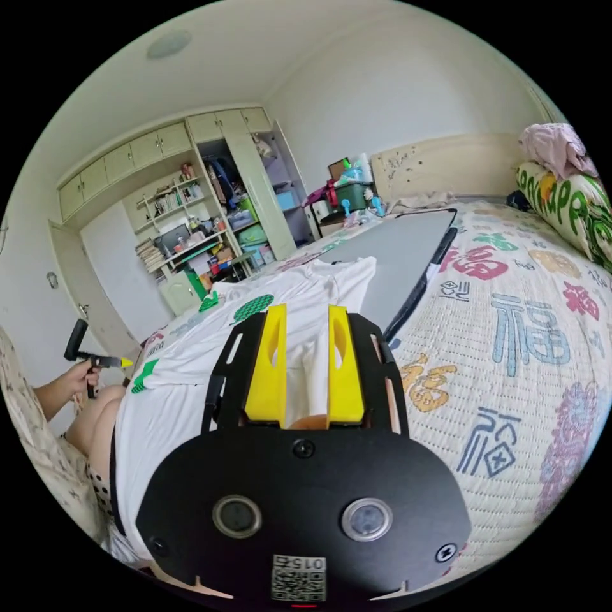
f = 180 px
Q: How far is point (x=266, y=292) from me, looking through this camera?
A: That's 55.7 centimetres.
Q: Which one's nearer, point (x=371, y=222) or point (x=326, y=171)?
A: The closer one is point (x=371, y=222).
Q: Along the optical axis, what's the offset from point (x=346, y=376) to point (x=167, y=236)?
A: Around 194.1 centimetres, I think.
